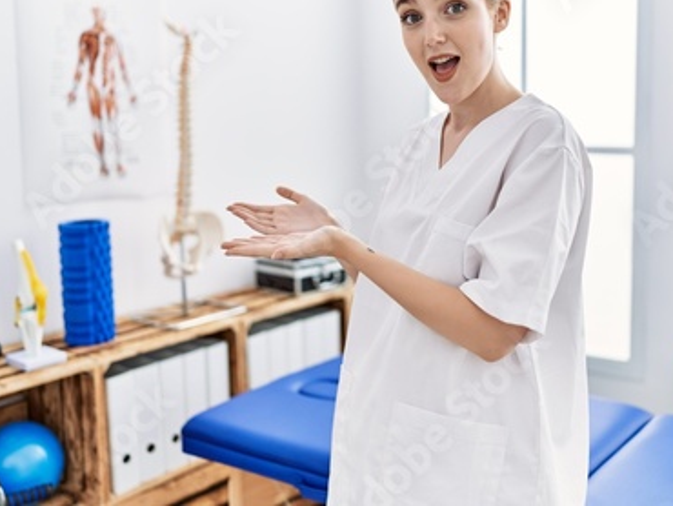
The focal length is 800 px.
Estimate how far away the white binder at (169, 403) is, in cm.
251.2
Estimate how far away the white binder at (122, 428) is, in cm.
235.4
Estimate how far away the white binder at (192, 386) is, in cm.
258.2
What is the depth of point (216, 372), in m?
2.656
